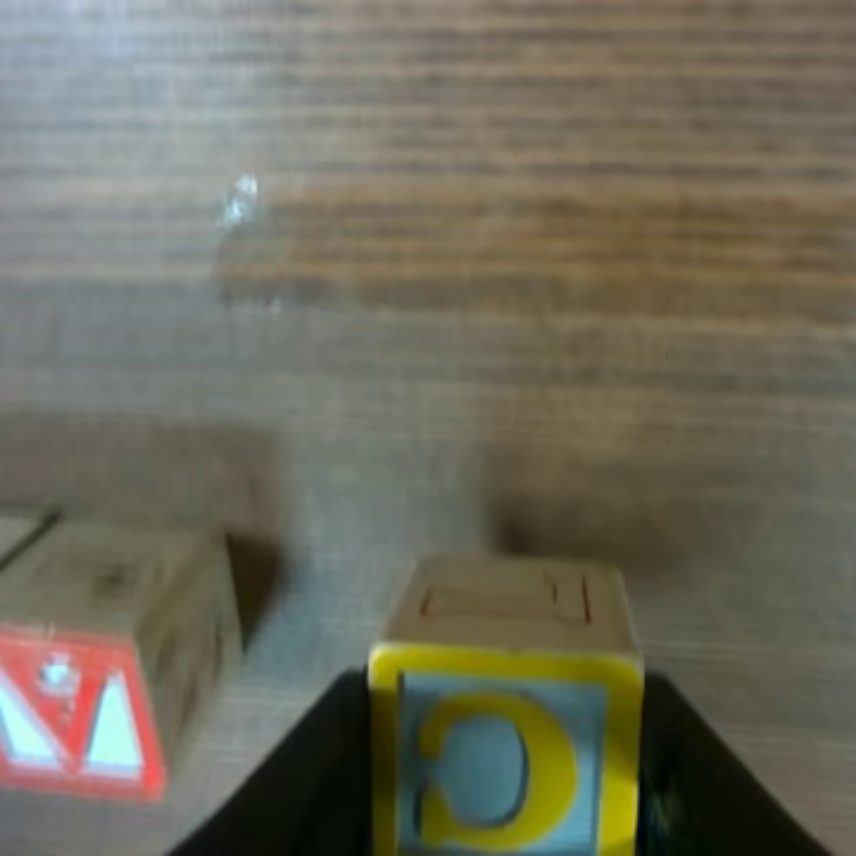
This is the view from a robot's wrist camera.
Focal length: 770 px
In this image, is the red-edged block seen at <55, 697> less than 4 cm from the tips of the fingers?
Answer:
No.
